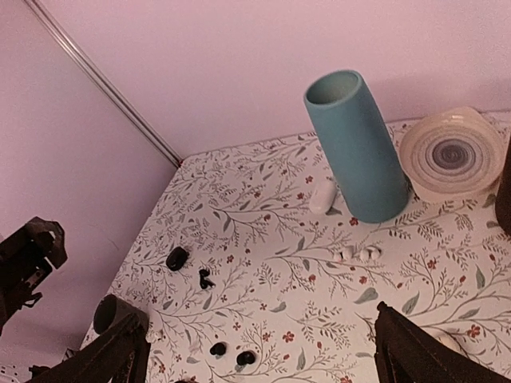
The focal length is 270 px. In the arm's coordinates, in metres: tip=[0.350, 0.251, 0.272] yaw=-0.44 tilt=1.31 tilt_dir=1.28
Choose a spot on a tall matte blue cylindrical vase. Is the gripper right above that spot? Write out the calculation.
Tall matte blue cylindrical vase: at (355, 141)
Spot straight below the gripper: (374, 375)
Offset right in the image ≈ 0.067 m (measured in the arm's xy plane; from this camera angle, the point appears left of the landing spot)
Offset up in the image ≈ 0.204 m
Image right, in the arm's axes = (cos(yaw), sin(yaw)) = (cos(-0.44), sin(-0.44)) = (0.905, -0.426)
Image up, in the arm's axes = (-sin(yaw), cos(yaw)) = (0.426, 0.905)
Move = offset right × image right + offset up × image up = 0.067 × (0.905, -0.426) + 0.204 × (0.426, 0.905) = (0.148, 0.156) m
Target = tip + move = (0.350, 0.251) + (0.148, 0.156) = (0.498, 0.407) m
Distance to move = √(0.148² + 0.156²) = 0.215 m
Lined up (within 0.02 m)? 0.215 ≥ 0.02, so no
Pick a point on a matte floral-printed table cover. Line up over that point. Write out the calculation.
Matte floral-printed table cover: at (291, 305)
Spot straight below the gripper: (374, 375)
Offset right in the image ≈ -0.098 m
Offset up in the image ≈ 0.126 m
Image right, in the arm's axes = (cos(yaw), sin(yaw)) = (cos(-0.44), sin(-0.44)) = (0.905, -0.426)
Image up, in the arm's axes = (-sin(yaw), cos(yaw)) = (0.426, 0.905)
Move = offset right × image right + offset up × image up = -0.098 × (0.905, -0.426) + 0.126 × (0.426, 0.905) = (-0.035, 0.156) m
Target = tip + move = (0.350, 0.251) + (-0.035, 0.156) = (0.315, 0.407) m
Distance to move = √((-0.035)² + 0.156²) = 0.160 m
Already lined up (within 0.02 m)? 0.160 ≥ 0.02, so no
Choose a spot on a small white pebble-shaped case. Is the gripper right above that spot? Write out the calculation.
Small white pebble-shaped case: at (325, 191)
Spot straight below the gripper: (374, 375)
Offset right in the image ≈ -0.005 m
Offset up in the image ≈ 0.293 m
Image right, in the arm's axes = (cos(yaw), sin(yaw)) = (cos(-0.44), sin(-0.44)) = (0.905, -0.426)
Image up, in the arm's axes = (-sin(yaw), cos(yaw)) = (0.426, 0.905)
Move = offset right × image right + offset up × image up = -0.005 × (0.905, -0.426) + 0.293 × (0.426, 0.905) = (0.120, 0.267) m
Target = tip + move = (0.350, 0.251) + (0.120, 0.267) = (0.470, 0.518) m
Distance to move = √(0.120² + 0.267²) = 0.293 m
Lined up (within 0.02 m)? 0.293 ≥ 0.02, so no
